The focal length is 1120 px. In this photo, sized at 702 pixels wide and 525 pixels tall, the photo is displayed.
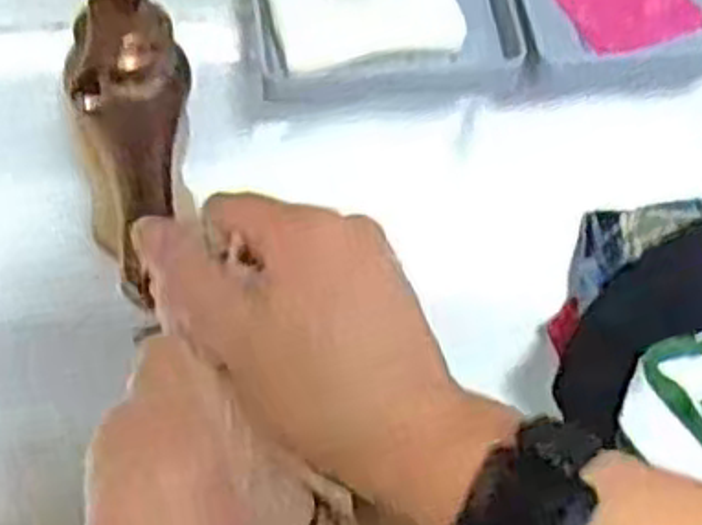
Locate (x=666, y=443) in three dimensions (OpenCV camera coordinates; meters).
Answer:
(0.162, 0.093, 0.569)

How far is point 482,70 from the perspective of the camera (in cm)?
56.3

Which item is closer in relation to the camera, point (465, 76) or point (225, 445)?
point (225, 445)

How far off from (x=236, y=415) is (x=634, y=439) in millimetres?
293

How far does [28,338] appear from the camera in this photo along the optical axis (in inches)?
29.25

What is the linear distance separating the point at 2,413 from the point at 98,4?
12.78 inches

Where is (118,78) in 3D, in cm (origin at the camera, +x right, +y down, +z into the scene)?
(-11.1, -8.8, 53.9)

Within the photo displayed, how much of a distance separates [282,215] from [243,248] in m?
0.017

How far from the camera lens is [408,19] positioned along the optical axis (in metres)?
0.554

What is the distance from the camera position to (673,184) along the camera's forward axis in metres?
0.710

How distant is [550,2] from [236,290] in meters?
0.291

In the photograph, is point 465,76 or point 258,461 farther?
point 465,76

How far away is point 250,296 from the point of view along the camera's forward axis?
14.12 inches

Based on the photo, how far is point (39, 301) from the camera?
2.448 feet

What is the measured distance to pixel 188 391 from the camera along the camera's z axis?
35.1 centimetres

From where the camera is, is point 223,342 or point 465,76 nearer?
point 223,342

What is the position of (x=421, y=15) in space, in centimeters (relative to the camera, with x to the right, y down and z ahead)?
(3.5, -12.2, 55.5)

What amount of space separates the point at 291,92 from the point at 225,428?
0.243 metres

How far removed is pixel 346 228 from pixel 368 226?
0.033 feet

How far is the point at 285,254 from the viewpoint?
363mm

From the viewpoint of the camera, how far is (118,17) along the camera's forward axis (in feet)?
1.731
